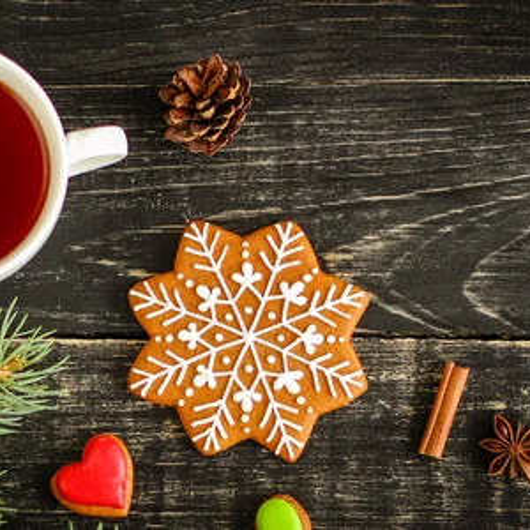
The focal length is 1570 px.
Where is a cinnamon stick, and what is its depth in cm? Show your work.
Location: (444, 410)
Edge pixels: (430, 456), (458, 366)
Span in the image = √((458 - 430)² + (456 - 366)²) = 94 px
True span ≈ 3.7 cm
Distance from the camera = focal length · true span / span in the image = 1570 · 3.7 / 94 = 61.8 cm
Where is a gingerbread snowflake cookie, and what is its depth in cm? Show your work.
Location: (248, 338)
Edge pixels: (168, 272), (334, 408)
Span in the image = √((334 - 168)² + (408 - 272)²) = 215 px
True span ≈ 8.4 cm
Distance from the camera = focal length · true span / span in the image = 1570 · 8.4 / 215 = 61.3 cm
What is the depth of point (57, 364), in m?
0.608
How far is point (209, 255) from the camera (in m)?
0.613
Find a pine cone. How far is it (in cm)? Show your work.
Location: (205, 105)
Edge pixels: (186, 147), (228, 62)
Span in the image = √((228 - 186)² + (147 - 62)²) = 95 px
True span ≈ 3.6 cm
Distance from the camera = focal length · true span / span in the image = 1570 · 3.6 / 95 = 59.5 cm
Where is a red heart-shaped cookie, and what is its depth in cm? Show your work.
Location: (98, 479)
Edge pixels: (69, 507), (126, 446)
Span in the image = √((126 - 69)² + (507 - 446)²) = 83 px
True span ≈ 3.2 cm
Distance from the camera = focal length · true span / span in the image = 1570 · 3.2 / 83 = 60.5 cm
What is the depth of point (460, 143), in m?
0.622
